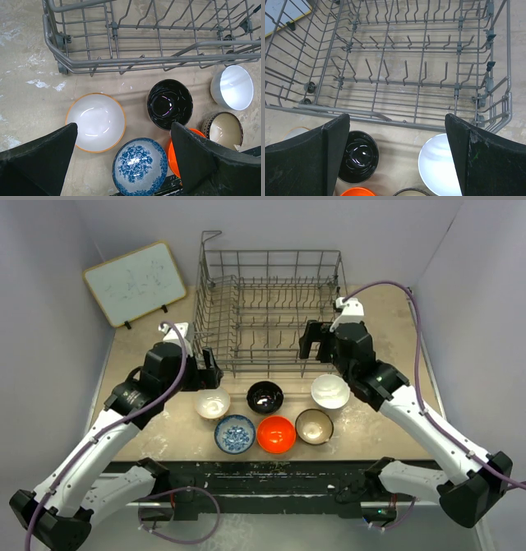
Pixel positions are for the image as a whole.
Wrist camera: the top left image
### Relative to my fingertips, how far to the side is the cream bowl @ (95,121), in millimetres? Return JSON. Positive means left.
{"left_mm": 67}

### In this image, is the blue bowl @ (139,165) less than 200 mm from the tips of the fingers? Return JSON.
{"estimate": false}

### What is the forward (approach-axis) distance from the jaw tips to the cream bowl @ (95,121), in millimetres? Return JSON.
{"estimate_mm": 108}

